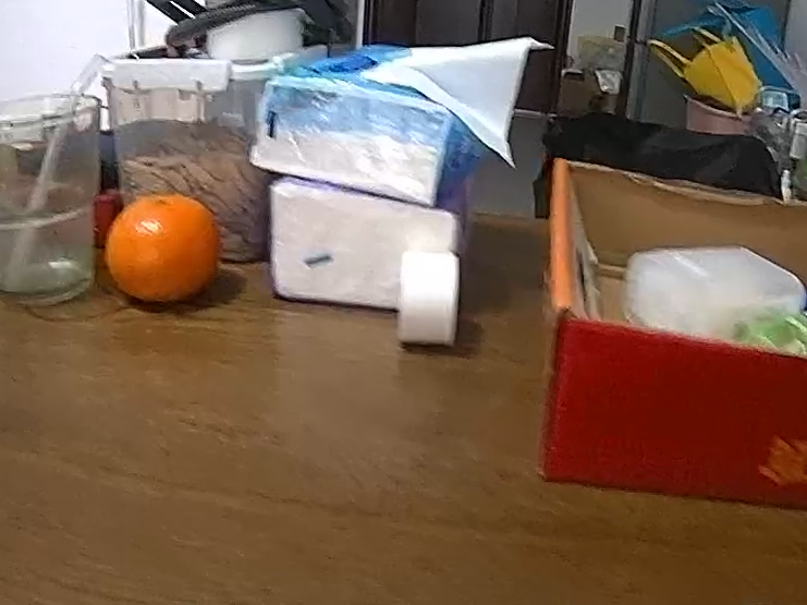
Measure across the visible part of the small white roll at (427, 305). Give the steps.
Actual span ≈ 4.6 cm
Opposite edges: (426, 347), (429, 252)
Span in the image = √((429 - 426)² + (347 - 252)²) = 95 px
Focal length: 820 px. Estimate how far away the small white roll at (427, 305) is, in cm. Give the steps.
Depth = focal length × actual span / span in the image = 820 × 4.6 / 95 = 39.7 cm
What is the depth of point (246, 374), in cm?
36.8
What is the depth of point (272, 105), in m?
0.391
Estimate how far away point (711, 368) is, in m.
0.284
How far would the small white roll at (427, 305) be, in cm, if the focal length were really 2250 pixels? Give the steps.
Depth = focal length × actual span / span in the image = 2250 × 4.6 / 95 = 108.9 cm
